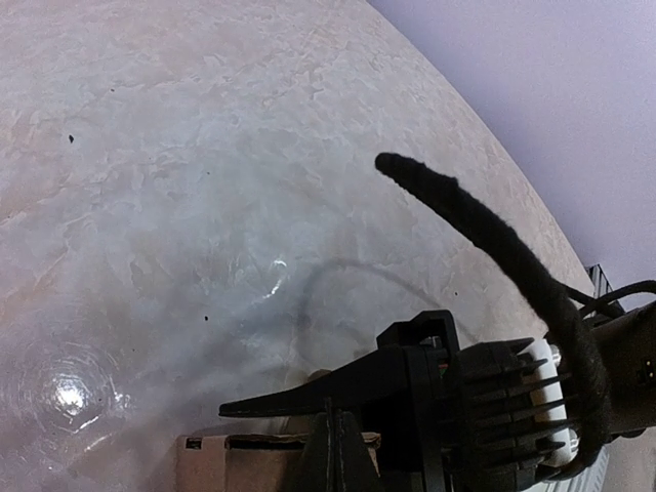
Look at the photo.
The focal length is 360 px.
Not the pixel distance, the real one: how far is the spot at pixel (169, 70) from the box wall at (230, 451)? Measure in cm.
26.9
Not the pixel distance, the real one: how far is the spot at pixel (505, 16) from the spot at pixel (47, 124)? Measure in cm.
63.6
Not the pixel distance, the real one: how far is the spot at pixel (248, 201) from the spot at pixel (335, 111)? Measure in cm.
14.8
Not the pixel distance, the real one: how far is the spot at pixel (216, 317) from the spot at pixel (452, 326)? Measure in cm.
12.0
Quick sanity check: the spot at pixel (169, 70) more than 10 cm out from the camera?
Yes.
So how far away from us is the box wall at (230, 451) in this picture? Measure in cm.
10.5
